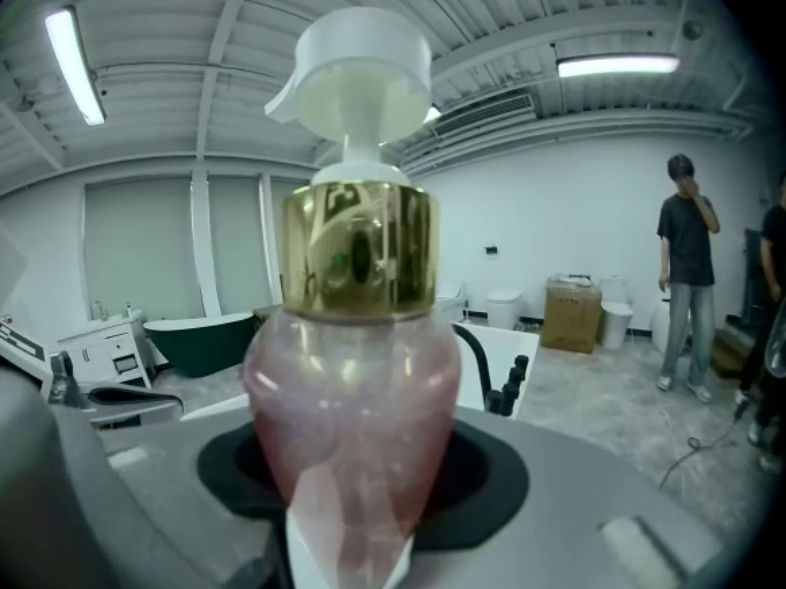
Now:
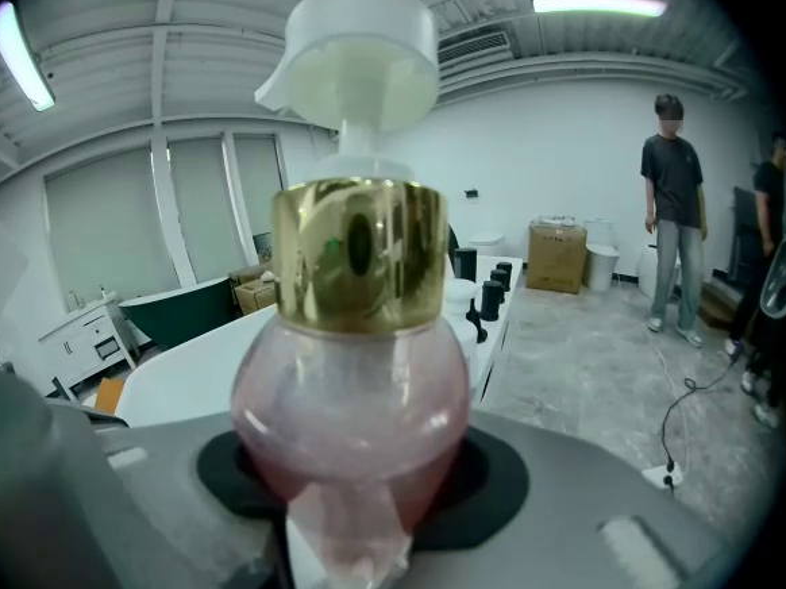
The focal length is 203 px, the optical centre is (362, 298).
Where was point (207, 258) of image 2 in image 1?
[234, 292]
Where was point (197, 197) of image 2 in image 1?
[231, 233]
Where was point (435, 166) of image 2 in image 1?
[458, 223]
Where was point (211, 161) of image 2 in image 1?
[247, 199]
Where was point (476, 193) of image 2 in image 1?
[495, 250]
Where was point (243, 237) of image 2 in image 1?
[271, 275]
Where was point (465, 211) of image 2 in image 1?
[484, 267]
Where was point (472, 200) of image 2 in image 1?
[491, 256]
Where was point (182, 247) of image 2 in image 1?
[212, 279]
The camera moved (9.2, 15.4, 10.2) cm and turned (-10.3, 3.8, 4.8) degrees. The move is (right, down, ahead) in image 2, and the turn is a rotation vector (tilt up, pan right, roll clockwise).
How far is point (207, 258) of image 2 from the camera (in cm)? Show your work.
Same point in image 1: (234, 292)
Lens distortion: too large to triangulate
Depth ~ 242.0 cm
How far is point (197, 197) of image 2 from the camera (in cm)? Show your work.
Same point in image 1: (231, 233)
Lens distortion: too large to triangulate
Depth ~ 218.6 cm
